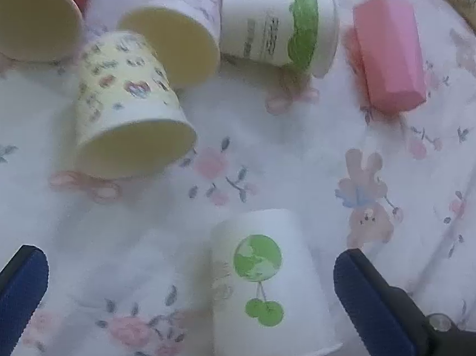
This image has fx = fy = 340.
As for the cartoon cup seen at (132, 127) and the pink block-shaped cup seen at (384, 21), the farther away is the pink block-shaped cup.
